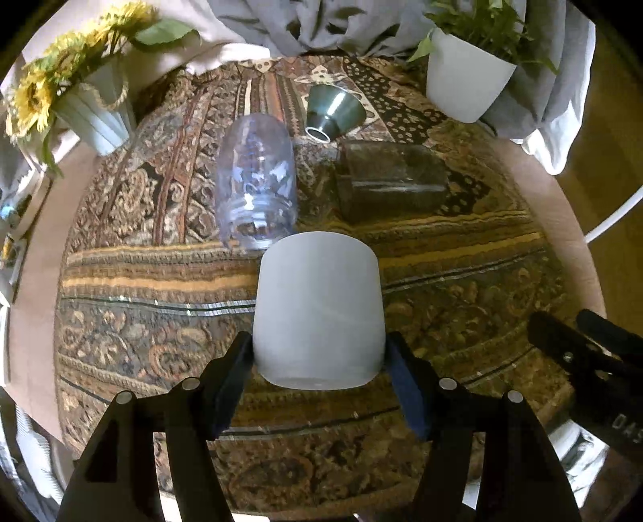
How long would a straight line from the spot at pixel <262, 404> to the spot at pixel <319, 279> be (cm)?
10.3 centimeters

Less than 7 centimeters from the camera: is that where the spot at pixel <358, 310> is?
no

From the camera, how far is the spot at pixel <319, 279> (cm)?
10.8 centimeters

